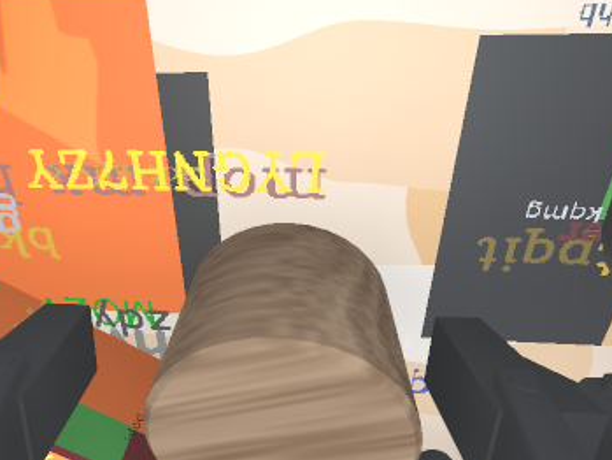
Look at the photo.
quick q: point (x=386, y=37) under 20 cm from the cam? Format: JSON
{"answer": true}
How far from the camera would you say the cylinder at (x=284, y=381) is in centimeters? Format: JSON
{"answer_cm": 6.9}
How far away does point (x=106, y=225) sit from the point where this was shot in centimeters? Format: JSON
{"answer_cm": 10.0}
Is the separation between point (x=542, y=241) and the camera under 4 cm? Format: JSON
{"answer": false}
Range to point (x=404, y=137) in centimeters? Format: JSON
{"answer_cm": 9.0}
Estimate the distance between the camera and point (x=583, y=255). I need it in centimeters. Format: JSON
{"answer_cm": 10.4}
Say whether point (x=449, y=234) is located less than 6.5 cm from the camera that shot this. Format: JSON
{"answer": false}
